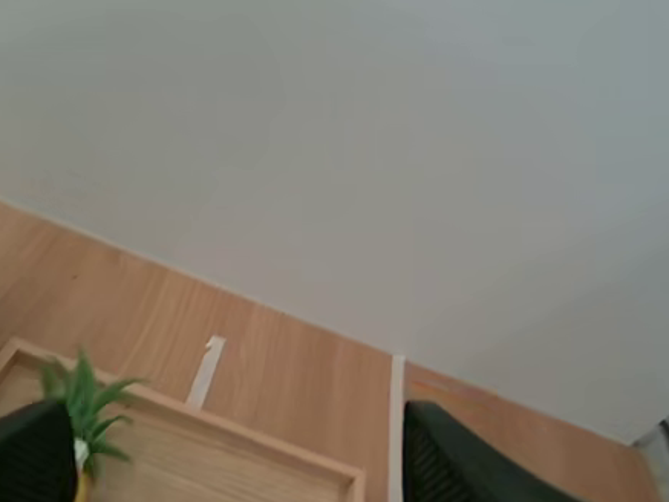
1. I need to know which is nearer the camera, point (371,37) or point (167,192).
point (371,37)
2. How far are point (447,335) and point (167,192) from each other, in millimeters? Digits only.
278
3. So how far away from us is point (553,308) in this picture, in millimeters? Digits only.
520
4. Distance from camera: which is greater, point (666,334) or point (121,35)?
point (666,334)
